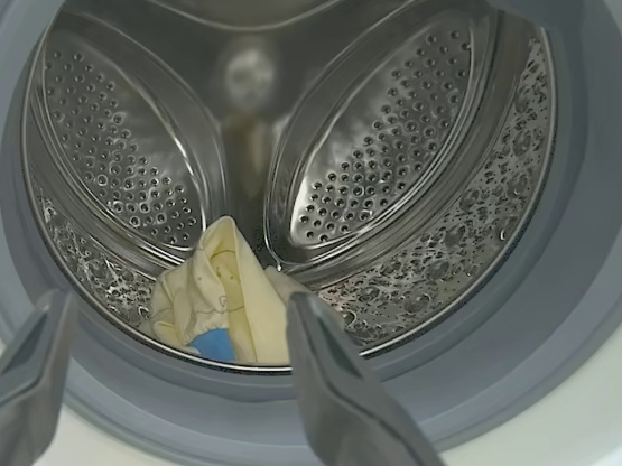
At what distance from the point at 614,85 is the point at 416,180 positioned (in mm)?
397

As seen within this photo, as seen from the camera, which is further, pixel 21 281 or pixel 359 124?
pixel 359 124

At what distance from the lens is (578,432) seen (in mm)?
336

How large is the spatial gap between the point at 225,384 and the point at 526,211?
204 millimetres

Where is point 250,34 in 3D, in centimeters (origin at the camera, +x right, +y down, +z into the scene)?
(-5.6, -18.8, 52.3)

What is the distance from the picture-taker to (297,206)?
0.632m

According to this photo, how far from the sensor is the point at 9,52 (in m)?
0.180

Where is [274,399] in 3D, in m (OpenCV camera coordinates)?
(-0.024, 0.106, 0.358)

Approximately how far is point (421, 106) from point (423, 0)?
0.347ft

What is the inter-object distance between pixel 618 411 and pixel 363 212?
1.173ft

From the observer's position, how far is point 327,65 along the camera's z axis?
0.559m

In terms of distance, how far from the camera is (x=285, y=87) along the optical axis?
1.841 feet

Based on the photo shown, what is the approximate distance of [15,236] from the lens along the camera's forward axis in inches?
9.78

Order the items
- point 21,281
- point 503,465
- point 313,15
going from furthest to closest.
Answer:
point 313,15, point 503,465, point 21,281

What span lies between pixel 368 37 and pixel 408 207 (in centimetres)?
19.3

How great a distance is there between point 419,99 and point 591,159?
0.327 metres

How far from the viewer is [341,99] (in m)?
0.582

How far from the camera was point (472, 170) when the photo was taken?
598mm

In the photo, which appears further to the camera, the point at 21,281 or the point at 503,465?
the point at 503,465

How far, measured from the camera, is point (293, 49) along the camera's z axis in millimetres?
542

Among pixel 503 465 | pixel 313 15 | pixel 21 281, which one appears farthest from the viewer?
pixel 313 15

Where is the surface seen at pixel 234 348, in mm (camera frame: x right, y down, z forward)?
(-56, 87, 415)

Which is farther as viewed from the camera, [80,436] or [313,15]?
[313,15]
